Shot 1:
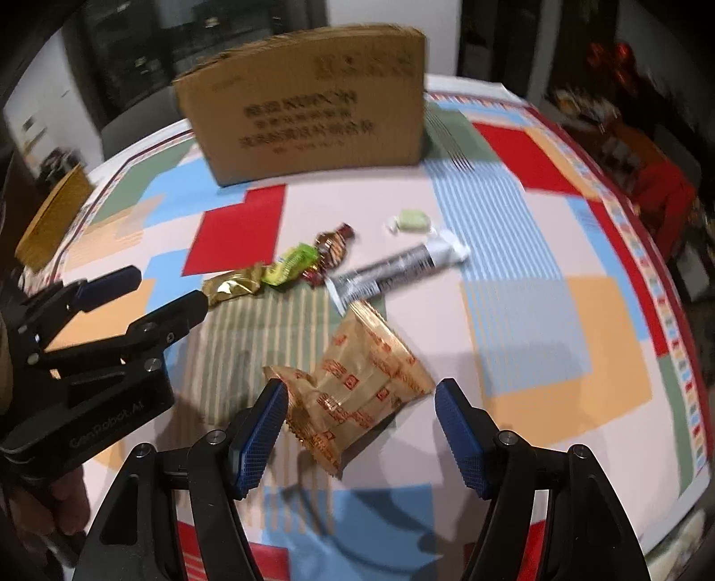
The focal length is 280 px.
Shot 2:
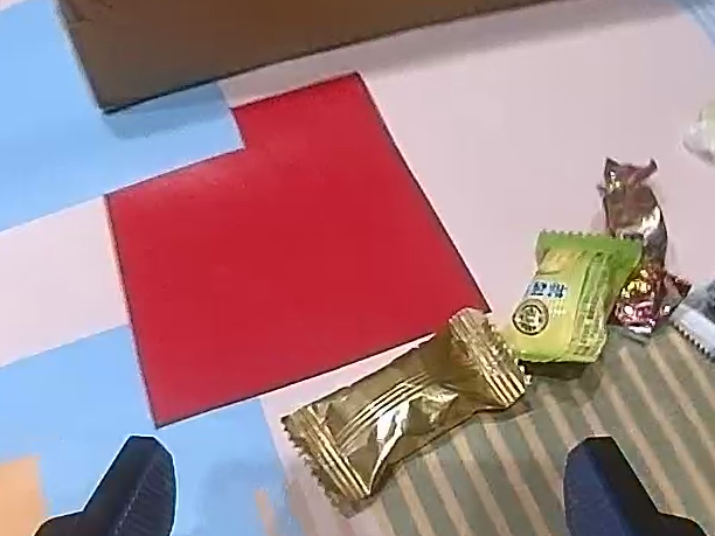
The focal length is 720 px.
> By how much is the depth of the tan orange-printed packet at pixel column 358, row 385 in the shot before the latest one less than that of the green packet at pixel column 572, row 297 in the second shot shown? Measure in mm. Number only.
49
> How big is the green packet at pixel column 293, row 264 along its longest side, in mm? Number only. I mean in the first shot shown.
45
